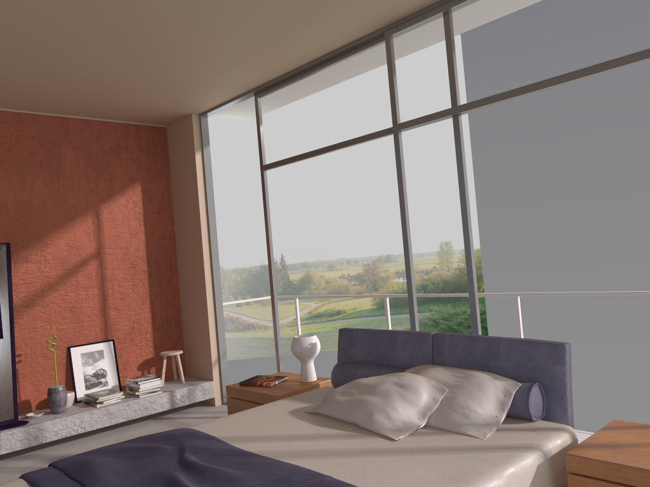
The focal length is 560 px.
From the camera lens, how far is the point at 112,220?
599 centimetres

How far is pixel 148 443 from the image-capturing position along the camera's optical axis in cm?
294

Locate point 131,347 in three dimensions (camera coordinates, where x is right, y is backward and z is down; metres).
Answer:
(-2.08, -6.03, 1.11)

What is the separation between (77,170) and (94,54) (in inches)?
73.8

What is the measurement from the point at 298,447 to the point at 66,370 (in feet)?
12.2

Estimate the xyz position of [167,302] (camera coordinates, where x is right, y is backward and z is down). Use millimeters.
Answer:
(-1779, -6347, 662)

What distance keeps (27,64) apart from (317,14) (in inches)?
90.1

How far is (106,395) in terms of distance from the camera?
210 inches

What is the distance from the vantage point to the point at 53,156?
5.64 metres

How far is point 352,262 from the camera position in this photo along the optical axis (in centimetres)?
2315

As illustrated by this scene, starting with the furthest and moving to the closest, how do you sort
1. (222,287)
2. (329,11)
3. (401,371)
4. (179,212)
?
(222,287) → (179,212) → (329,11) → (401,371)

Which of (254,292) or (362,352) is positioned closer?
(362,352)

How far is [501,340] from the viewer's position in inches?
124

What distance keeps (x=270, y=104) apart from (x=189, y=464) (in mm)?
4301

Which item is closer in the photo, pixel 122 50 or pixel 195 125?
pixel 122 50

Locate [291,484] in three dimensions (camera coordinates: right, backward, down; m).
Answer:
(-0.14, -2.26, 0.97)

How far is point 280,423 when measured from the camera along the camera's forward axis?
3.18m

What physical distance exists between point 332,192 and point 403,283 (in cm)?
476

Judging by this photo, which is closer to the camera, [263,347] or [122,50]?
[122,50]

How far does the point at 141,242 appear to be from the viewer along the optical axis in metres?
6.20

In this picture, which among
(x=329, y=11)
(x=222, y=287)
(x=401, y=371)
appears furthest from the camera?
(x=222, y=287)

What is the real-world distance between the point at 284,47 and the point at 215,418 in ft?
11.6

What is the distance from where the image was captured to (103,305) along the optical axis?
5862 millimetres
